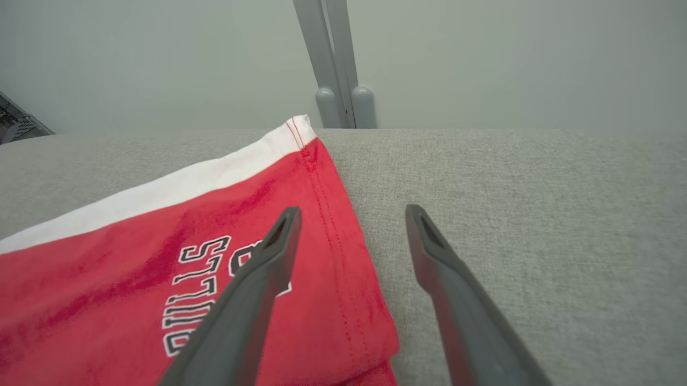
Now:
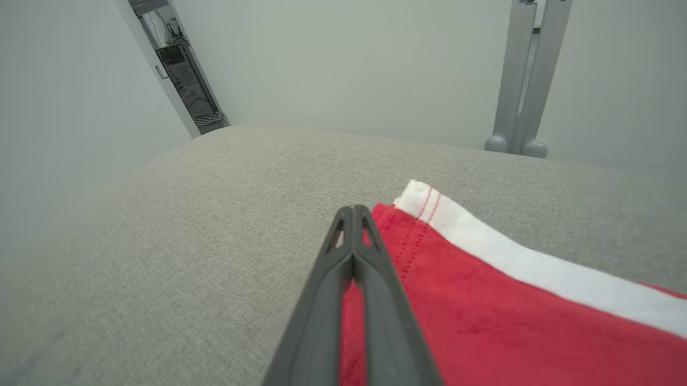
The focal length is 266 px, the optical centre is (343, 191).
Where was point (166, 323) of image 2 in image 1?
out of view
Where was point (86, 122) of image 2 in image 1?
out of view
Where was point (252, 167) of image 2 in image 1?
out of view
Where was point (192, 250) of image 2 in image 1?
out of view
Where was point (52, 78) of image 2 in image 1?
out of view
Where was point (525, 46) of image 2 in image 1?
out of view
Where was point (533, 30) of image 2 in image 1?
out of view
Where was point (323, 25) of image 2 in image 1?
out of view
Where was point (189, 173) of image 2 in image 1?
out of view
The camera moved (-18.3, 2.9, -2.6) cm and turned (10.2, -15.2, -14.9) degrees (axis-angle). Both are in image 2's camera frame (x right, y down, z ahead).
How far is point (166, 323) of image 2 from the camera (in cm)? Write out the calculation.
Match in image 1: out of view, so can't triangulate
Depth ≈ 17.9 cm
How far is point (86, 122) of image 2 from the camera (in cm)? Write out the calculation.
Match in image 1: out of view, so can't triangulate
Depth ≈ 60.7 cm
